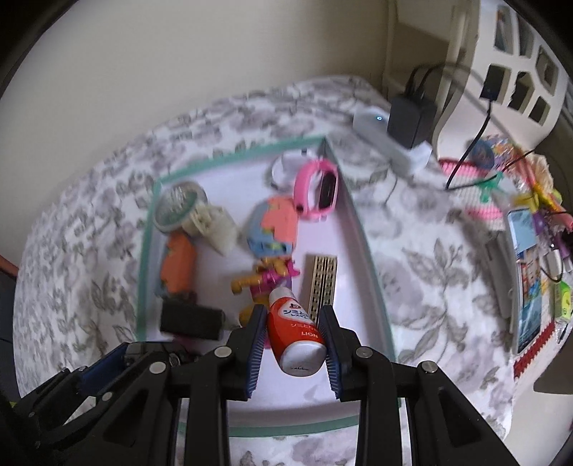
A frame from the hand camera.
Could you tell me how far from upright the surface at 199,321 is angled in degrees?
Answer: 71
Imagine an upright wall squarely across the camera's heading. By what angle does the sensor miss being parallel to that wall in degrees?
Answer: 61
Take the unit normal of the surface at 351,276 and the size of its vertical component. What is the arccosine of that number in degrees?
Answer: 3
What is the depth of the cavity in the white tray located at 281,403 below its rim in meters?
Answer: 0.023
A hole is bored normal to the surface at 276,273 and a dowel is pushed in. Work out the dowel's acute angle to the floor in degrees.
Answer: 80
